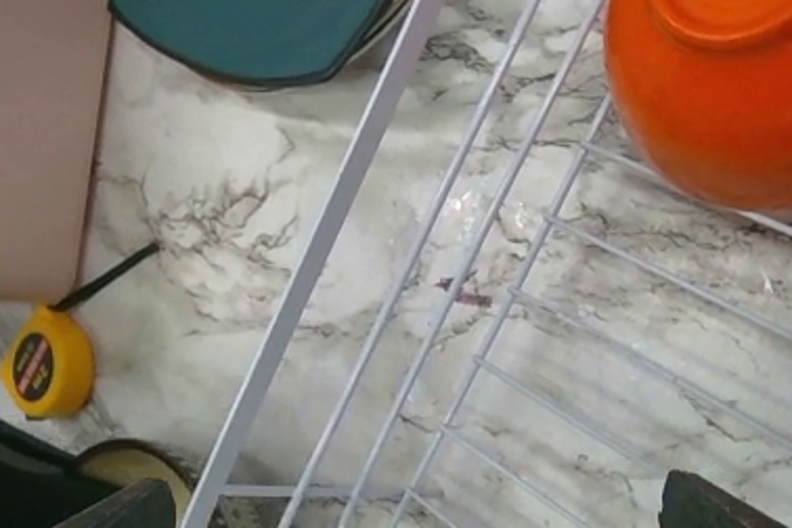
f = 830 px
> For 'the gripper does not have the yellow tape measure on its ___ side' to be inaccurate in the camera view, which word goes in the blank, right or left?
left
> Between saying the dish rack located at <585, 332> is on the photo's right and saying it is on the photo's left, which is the mistake, the first or the second?
the second
> If this photo were printed and then turned round through a half circle, which side would the yellow tape measure be on, left or right?
right
